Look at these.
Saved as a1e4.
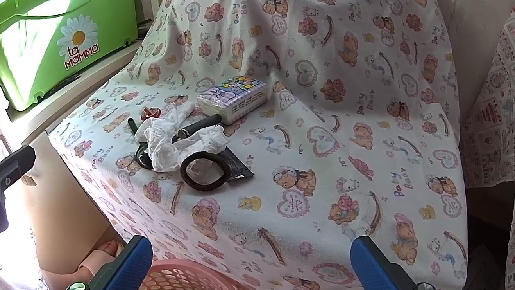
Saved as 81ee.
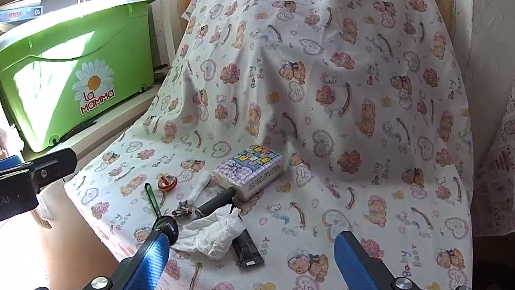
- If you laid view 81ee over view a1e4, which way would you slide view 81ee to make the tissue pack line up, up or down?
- Up
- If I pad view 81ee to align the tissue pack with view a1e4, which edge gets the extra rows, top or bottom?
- Bottom
